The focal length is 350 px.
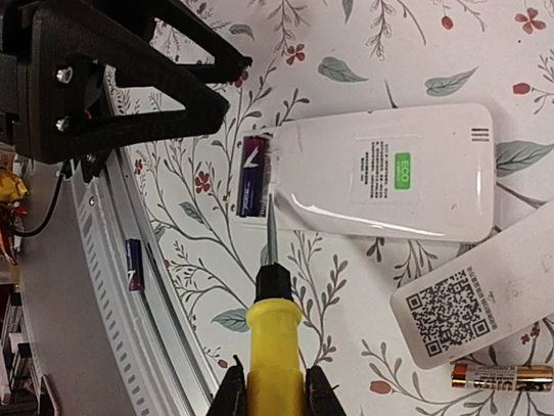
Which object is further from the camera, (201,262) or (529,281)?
(201,262)

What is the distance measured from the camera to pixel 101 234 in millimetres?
320

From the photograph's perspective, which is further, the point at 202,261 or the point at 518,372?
the point at 202,261

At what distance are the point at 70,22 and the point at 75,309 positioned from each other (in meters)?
0.364

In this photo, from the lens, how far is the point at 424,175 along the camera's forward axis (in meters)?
0.127

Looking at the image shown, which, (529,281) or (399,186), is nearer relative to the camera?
(529,281)

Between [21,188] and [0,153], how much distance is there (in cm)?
9.0

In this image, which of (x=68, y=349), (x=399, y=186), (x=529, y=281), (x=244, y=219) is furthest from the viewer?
(x=68, y=349)

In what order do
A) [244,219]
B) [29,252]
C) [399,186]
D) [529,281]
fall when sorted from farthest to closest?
1. [29,252]
2. [244,219]
3. [399,186]
4. [529,281]

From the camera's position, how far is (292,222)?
165 mm

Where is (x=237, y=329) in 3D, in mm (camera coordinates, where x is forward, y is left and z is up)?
(201, 23, -73)

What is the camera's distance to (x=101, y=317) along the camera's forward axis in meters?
0.310

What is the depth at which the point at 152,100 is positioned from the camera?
0.287 meters

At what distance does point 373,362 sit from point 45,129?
0.174m

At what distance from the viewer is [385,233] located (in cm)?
13.6

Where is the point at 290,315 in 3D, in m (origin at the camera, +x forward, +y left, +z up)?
(0.110, -0.005, -0.035)

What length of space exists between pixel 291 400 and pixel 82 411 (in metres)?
0.425

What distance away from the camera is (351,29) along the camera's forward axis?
173mm

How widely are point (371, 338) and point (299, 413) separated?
9.0 centimetres

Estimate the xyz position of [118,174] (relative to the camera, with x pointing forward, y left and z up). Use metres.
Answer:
(0.311, 0.153, 0.032)

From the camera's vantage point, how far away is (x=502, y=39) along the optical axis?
0.404ft

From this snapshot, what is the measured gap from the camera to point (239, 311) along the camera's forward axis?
20.2 cm

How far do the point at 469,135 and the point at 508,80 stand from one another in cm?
3.9
